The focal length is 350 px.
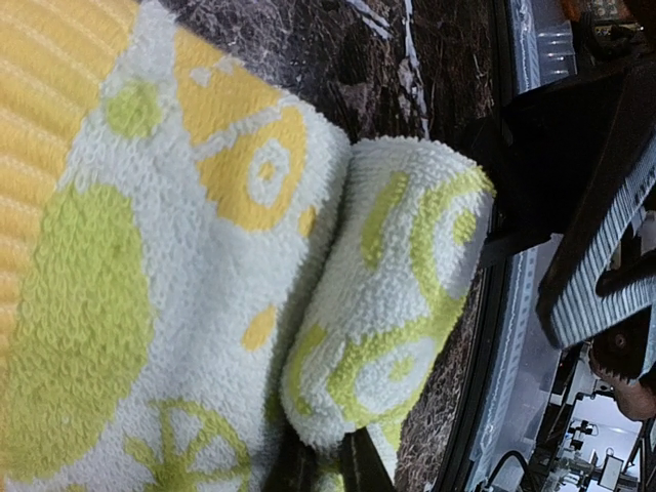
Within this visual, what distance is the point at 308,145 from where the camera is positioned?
0.07m

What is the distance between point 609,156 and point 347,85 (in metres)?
0.08

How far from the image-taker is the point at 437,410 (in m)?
0.18

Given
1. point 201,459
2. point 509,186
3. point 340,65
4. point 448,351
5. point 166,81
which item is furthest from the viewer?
point 448,351

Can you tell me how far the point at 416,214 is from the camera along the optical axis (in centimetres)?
6.8

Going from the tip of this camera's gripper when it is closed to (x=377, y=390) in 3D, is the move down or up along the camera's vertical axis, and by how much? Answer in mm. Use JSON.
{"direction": "up", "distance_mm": 22}

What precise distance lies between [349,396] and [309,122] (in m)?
0.06

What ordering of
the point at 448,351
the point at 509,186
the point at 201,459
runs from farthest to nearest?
the point at 448,351
the point at 509,186
the point at 201,459

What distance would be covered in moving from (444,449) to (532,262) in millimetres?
172

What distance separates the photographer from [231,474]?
0.217 ft

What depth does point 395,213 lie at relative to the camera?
0.225 ft

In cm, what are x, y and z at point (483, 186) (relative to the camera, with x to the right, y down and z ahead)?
(3.6, -1.4, 7.2)

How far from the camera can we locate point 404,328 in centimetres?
7.1

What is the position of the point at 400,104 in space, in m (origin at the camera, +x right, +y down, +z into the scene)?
(0.031, -0.055, 0.126)

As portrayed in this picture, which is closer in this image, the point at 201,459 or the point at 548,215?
the point at 201,459

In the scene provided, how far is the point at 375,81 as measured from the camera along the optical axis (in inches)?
4.55

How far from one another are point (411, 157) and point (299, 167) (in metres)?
0.02

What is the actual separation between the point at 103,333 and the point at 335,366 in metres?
0.04

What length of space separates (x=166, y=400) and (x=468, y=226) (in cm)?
6.9

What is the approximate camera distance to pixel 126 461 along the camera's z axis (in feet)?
0.16

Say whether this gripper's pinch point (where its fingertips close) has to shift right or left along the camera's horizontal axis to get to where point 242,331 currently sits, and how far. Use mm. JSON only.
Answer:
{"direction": "left", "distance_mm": 17}

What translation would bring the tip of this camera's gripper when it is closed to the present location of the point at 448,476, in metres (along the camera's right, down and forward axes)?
(0.097, 0.121, 0.126)

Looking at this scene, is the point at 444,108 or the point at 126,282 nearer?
the point at 126,282

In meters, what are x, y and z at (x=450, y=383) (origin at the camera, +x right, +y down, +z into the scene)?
(0.077, 0.080, 0.185)

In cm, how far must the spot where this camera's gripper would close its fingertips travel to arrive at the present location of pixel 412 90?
12.9

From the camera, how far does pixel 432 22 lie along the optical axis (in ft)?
0.46
